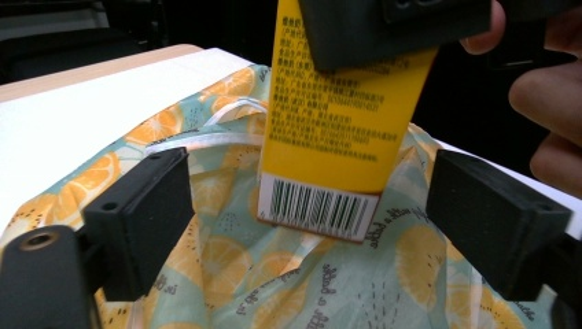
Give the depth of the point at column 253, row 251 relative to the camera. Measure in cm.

19.7 cm

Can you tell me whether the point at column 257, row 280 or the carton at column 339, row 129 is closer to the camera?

the carton at column 339, row 129

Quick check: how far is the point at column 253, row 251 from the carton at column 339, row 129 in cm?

13.7 cm

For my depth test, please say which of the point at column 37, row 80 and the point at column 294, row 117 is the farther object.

the point at column 37, row 80

